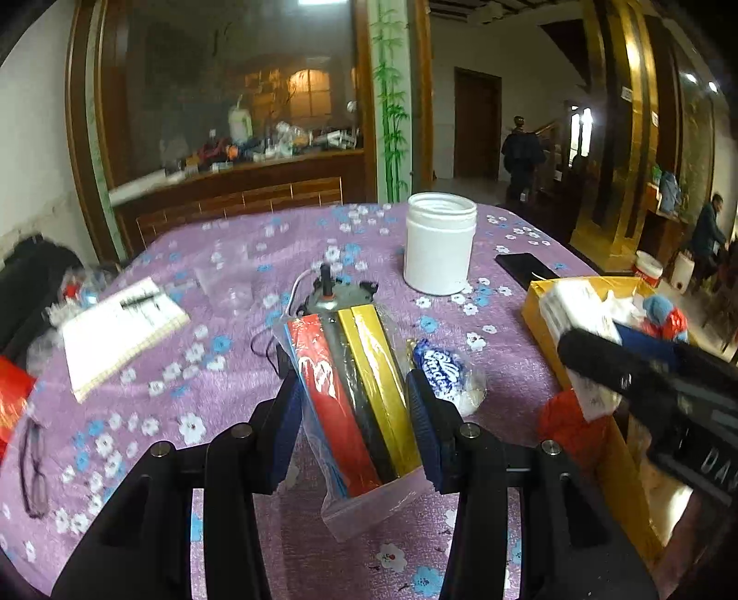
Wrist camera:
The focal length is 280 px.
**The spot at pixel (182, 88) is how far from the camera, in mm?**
865

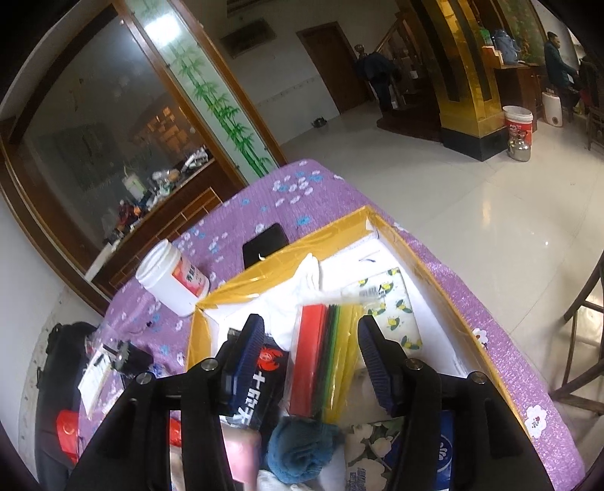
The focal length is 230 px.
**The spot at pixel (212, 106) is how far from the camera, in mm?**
971

